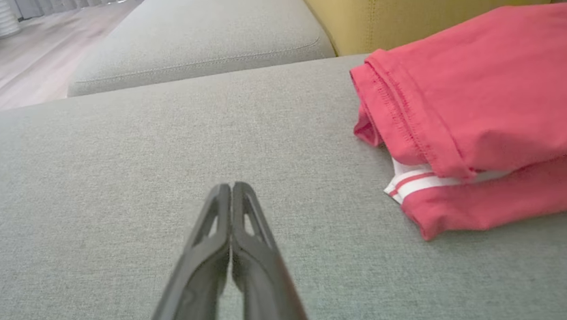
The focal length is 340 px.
Prompt: Tell me how far it is between the spot at pixel 56,30 and the spot at pixel 4,212. Answer in m. Number only.
Response: 3.122

Prompt: what depth is the spot at pixel 4,212 at
Answer in m. Number only.
Response: 0.245

Prompt: Under 0.3 m from the camera, the spot at pixel 93,301?
Response: Yep.

Prompt: Along the viewing direction, how far away is the spot at pixel 56,30 (m)? Number only.
Response: 2.599

Prompt: what depth is the spot at pixel 147,178 at
Answer in m. Number only.
Response: 0.263

